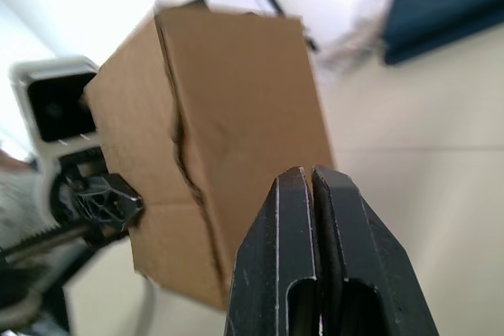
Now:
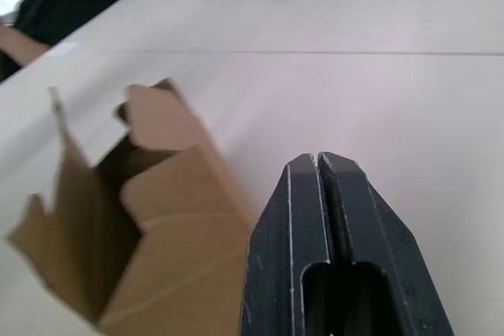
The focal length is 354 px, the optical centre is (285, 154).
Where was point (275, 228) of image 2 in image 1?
on the gripper
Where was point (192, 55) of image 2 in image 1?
hidden
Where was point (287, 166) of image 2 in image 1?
on the gripper
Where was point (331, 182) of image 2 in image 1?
on the gripper
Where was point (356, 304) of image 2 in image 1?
on the gripper
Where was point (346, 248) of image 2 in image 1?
on the gripper
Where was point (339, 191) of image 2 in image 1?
on the gripper
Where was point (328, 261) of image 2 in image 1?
on the gripper
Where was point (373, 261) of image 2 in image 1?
on the gripper
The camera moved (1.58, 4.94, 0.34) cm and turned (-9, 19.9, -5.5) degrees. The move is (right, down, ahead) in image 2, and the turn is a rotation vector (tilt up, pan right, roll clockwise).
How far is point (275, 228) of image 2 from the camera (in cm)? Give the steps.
Same point in image 1: it moves with the camera, so can't triangulate
Estimated depth ≈ 6.6 cm
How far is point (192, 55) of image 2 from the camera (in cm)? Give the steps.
Same point in image 1: hidden, so can't triangulate
Estimated depth ≈ 44.7 cm
